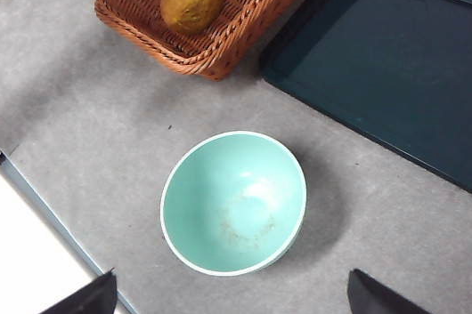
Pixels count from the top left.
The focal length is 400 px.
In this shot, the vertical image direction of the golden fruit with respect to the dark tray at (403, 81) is up.
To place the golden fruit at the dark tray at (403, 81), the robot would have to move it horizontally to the right in the image.
